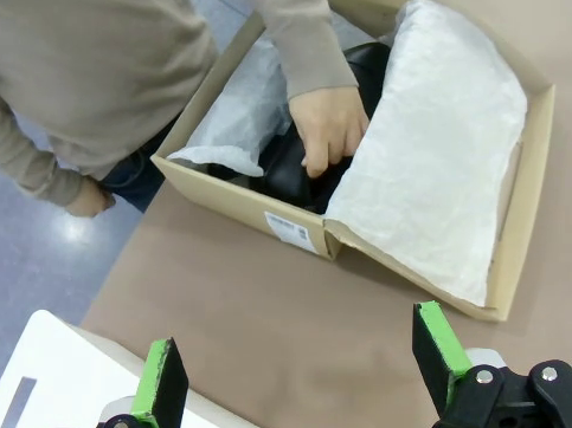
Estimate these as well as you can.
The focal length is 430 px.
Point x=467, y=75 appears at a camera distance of 0.478 meters.
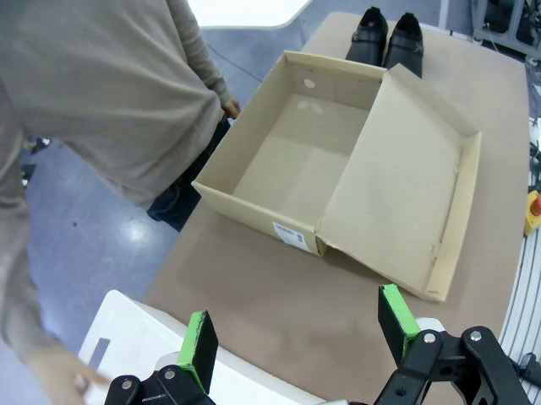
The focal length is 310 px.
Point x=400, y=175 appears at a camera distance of 0.441 meters.
